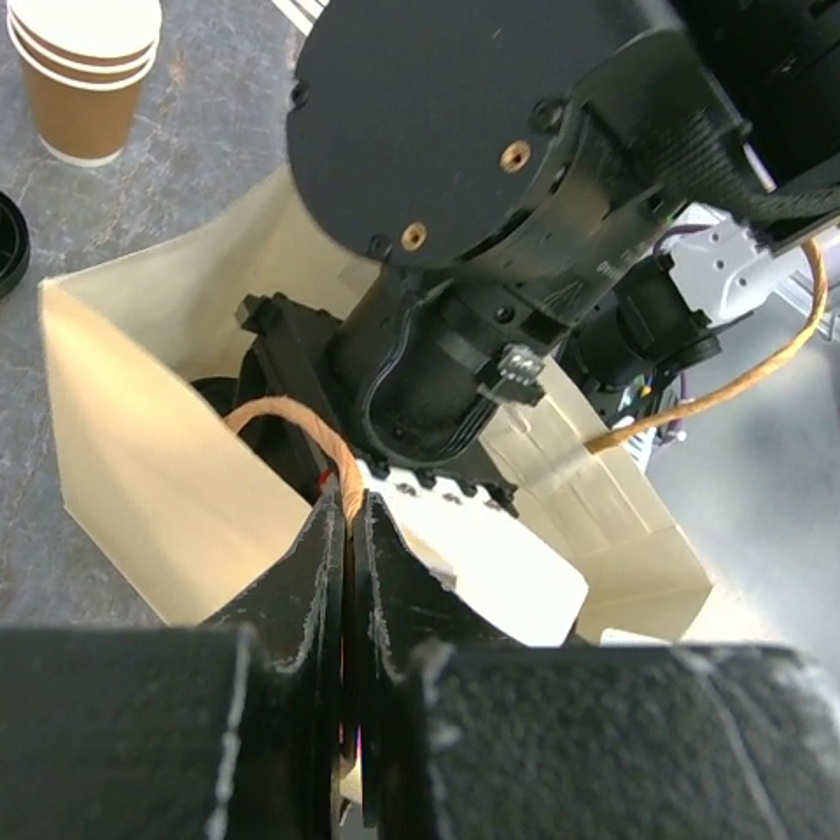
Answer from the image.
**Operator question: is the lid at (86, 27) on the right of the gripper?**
no

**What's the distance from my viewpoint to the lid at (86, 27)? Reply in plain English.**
Approximately 15.9 inches.

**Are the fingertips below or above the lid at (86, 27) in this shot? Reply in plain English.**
The fingertips appear below the lid at (86, 27) in the shot.

